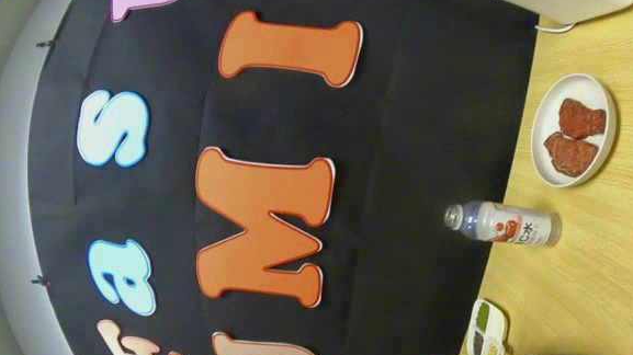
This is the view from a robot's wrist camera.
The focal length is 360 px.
When the spot at pixel (245, 206) and the spot at pixel (580, 94) are compared by distance to the camera, the closer is the spot at pixel (580, 94).
Measured from the camera, the spot at pixel (513, 265) is 59 cm away.
Relative to the spot at pixel (240, 37), the spot at pixel (328, 354) is further back by 10 cm.
In camera coordinates, the spot at pixel (216, 163) has a depth of 71 cm.
The camera is separated from the spot at pixel (350, 297) by 74 cm.
